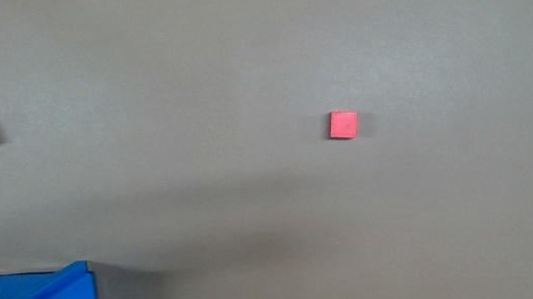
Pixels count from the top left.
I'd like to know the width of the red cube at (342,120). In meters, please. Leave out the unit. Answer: 0.036
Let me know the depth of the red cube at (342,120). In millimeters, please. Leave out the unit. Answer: 543
